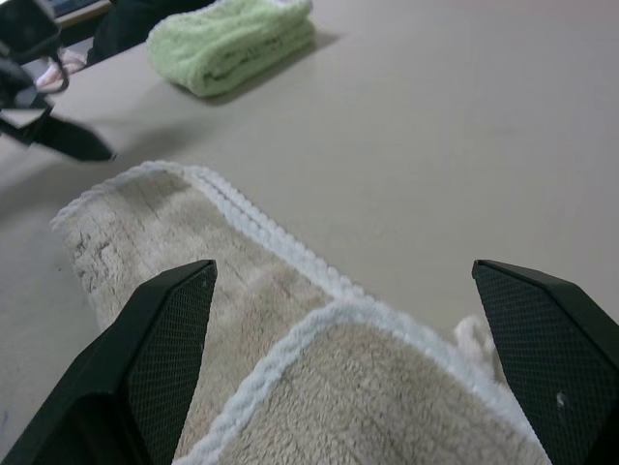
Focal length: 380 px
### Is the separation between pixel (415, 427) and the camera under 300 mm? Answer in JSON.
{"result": true}

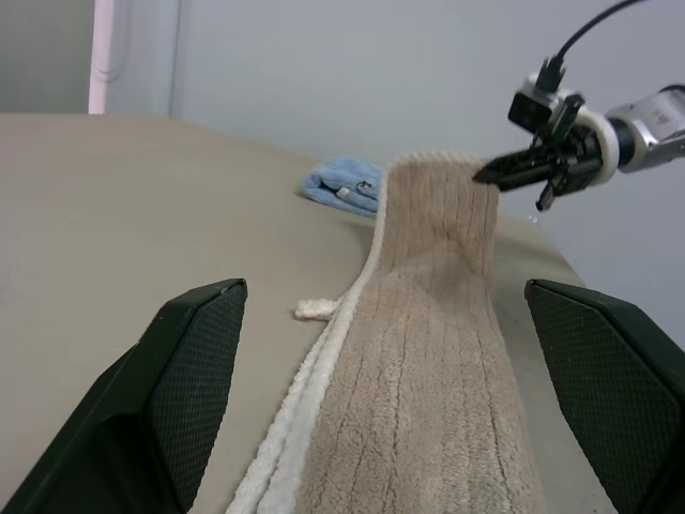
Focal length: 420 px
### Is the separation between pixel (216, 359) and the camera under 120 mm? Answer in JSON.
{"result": true}

